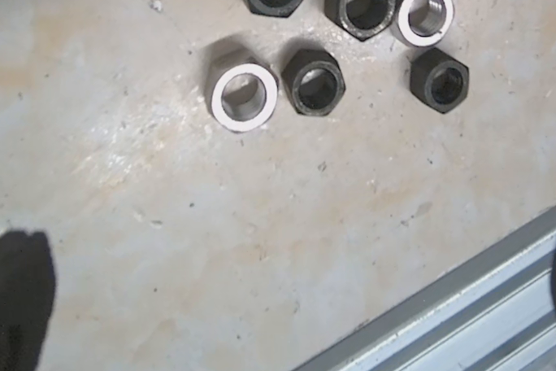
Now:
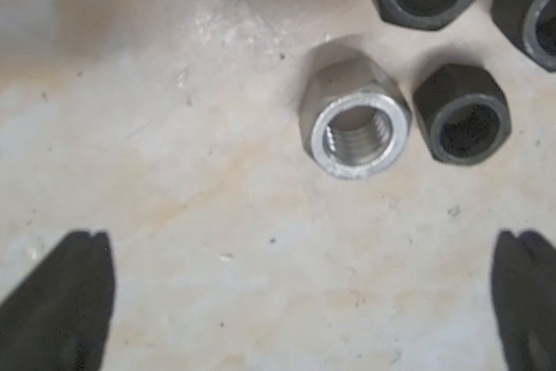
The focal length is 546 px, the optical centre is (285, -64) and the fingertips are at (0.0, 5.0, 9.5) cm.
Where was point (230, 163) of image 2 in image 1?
[156, 139]
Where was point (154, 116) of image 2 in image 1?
[100, 105]
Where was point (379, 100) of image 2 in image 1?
[255, 70]
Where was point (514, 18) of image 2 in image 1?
[333, 6]
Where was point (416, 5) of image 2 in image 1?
[272, 1]
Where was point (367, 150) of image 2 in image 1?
[253, 116]
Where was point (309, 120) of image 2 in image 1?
[210, 97]
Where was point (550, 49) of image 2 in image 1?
[357, 23]
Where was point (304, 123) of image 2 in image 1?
[207, 100]
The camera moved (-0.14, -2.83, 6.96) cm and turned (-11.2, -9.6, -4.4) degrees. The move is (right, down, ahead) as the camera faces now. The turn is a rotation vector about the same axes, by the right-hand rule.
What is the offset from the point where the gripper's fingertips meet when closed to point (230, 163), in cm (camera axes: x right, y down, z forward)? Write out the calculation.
Same point in image 1: (156, 139)
Lens distortion: small
With the camera's turn undone = (156, 139) rotated by (11.2, 9.6, 4.4) degrees = (244, 15)
Parallax in y = 15 - 163 = -148 px
Pixels from centre = 15 - (-64) = 79 px
Depth = (focal length * move down - pixels from centre * move ahead) / parallax = (546 * (-2.83) - 79 * 6.96) / (-148) = (-1545.18 - 549.84) / (-148) = -2095.02 / (-148) = 14.2 cm
Right of the camera ≈ -1.4 cm
Down from the camera ≈ 5.5 cm
Offset = (right, down, depth) - fingertips = (-1.4, 5.5, 14.2) - (0.0, 5.0, 9.5) = (-1.4, 0.5, 4.7) cm
Between the fingers? no
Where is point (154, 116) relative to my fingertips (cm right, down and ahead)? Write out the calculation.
Same point in image 1: (100, 105)
Lens distortion: small
With the camera's turn undone = (100, 105) rotated by (11.2, 9.6, 4.4) degrees = (195, -21)
Parallax in y = -21 - 116 = -137 px
Pixels from centre = -21 - (-64) = 43 px
Depth = (focal length * move down - pixels from centre * move ahead) / parallax = (546 * (-2.83) - 43 * 6.96) / (-137) = (-1545.18 - 299.28) / (-137) = -1844.46 / (-137) = 13.5 cm
Right of the camera ≈ -3.2 cm
Down from the camera ≈ 4.2 cm
Offset = (right, down, depth) - fingertips = (-3.2, 4.2, 13.5) - (0.0, 5.0, 9.5) = (-3.2, -0.8, 4.0) cm
Between the fingers? no
